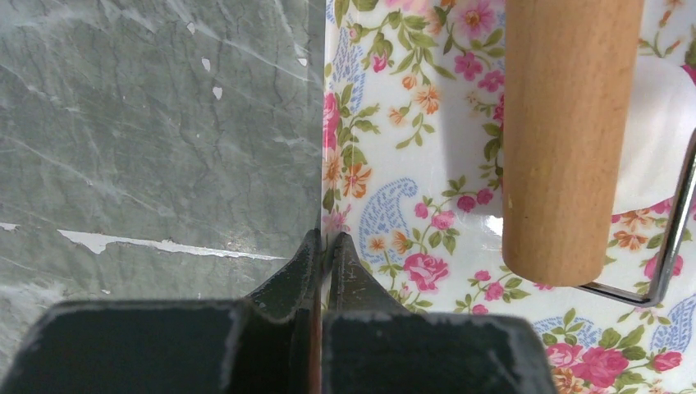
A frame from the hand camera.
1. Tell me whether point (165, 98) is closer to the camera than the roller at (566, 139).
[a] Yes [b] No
b
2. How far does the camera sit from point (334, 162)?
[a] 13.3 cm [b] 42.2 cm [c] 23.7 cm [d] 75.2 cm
a
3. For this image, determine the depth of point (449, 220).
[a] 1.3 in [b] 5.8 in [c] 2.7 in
b
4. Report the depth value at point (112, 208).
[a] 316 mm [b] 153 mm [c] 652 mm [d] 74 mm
b
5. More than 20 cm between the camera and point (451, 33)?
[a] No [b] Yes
a
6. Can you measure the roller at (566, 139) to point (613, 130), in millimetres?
13 mm
